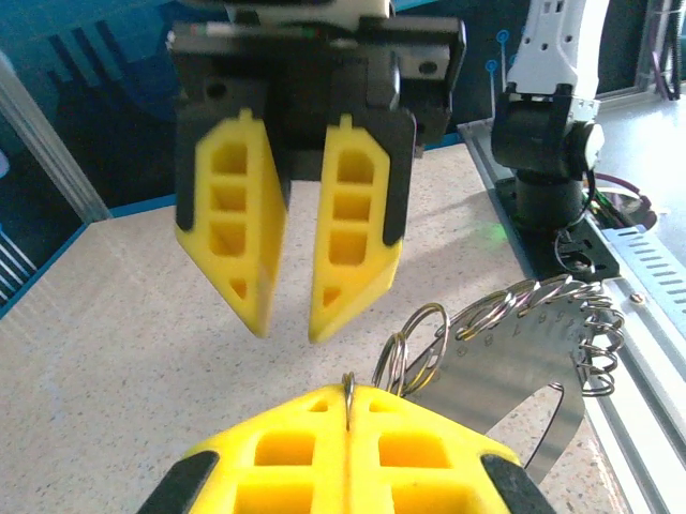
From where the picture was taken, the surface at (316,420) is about 7.5 centimeters away.
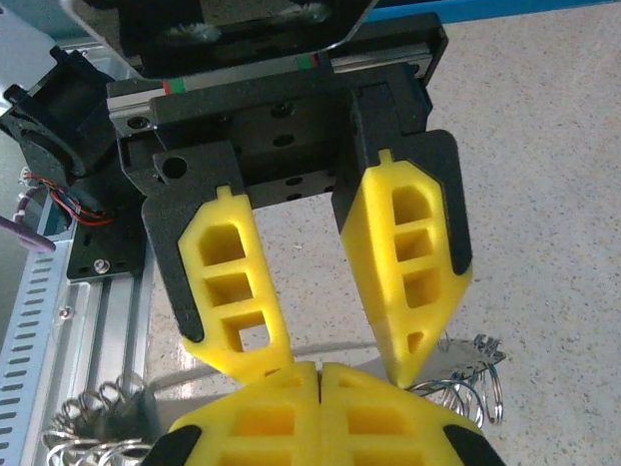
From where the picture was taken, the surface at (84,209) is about 38.6 centimeters away.
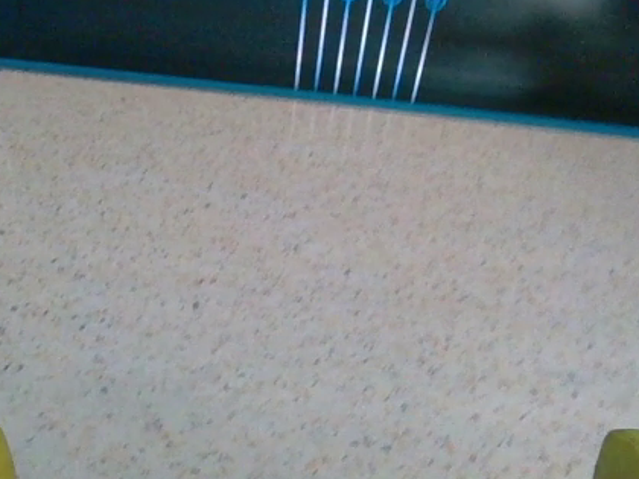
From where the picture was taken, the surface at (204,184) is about 41.9 centimeters away.
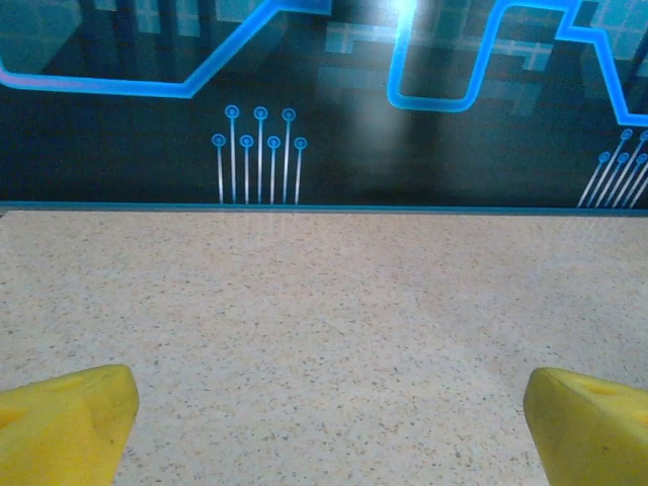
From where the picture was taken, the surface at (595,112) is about 59.0 centimeters away.
